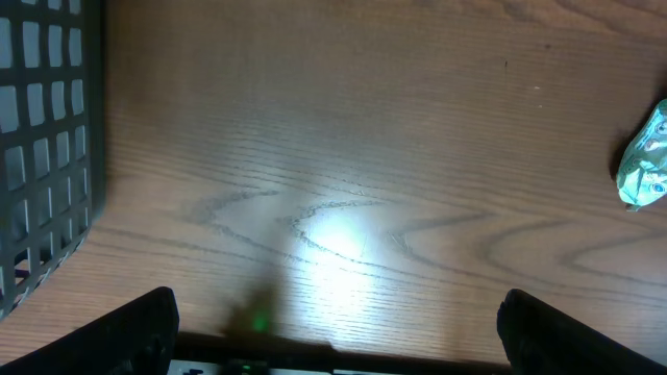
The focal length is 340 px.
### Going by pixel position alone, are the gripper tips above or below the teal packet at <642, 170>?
below

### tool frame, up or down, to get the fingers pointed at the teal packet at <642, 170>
down

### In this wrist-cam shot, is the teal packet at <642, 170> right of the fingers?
yes

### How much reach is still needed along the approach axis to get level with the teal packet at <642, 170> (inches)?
8.1

